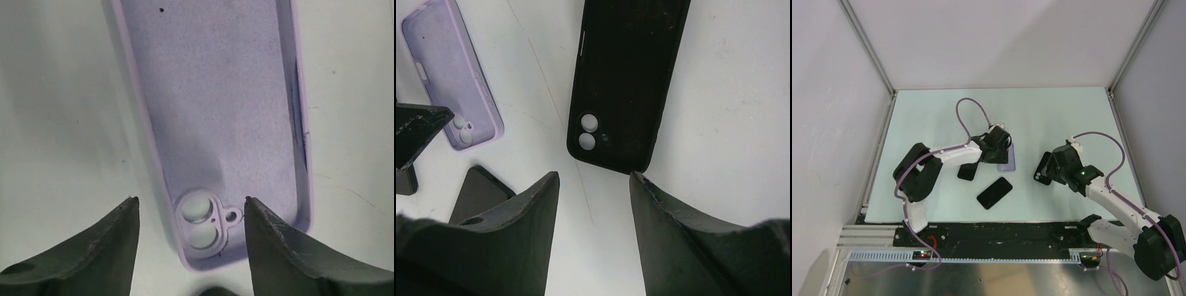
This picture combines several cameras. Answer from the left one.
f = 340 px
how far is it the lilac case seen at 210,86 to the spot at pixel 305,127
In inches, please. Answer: About 2.1 in, straight-line.
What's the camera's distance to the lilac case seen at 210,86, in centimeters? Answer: The depth is 15.6 cm.
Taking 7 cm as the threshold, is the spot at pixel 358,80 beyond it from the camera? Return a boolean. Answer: True
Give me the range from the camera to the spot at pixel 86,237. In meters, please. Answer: The depth is 0.096 m.
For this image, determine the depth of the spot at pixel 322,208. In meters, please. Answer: Depth: 0.188 m.
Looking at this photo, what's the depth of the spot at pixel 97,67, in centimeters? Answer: 14.4 cm or so.
